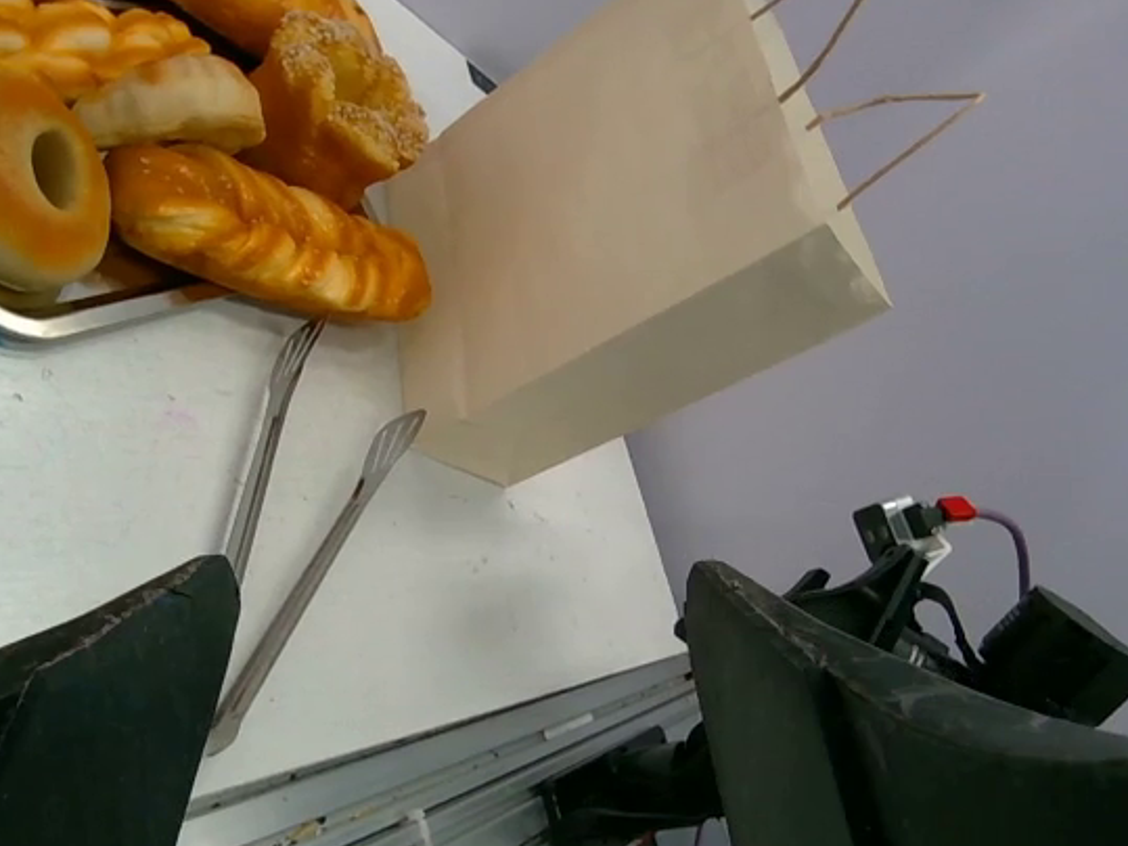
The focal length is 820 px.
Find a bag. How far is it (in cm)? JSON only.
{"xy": [635, 225], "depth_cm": 49.1}
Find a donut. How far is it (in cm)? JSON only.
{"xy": [7, 160], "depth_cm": 34.9}
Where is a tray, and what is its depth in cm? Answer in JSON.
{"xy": [132, 287], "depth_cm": 43.6}
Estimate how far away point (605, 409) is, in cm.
56.9
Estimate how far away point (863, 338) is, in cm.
83.8
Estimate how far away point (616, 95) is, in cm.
51.7
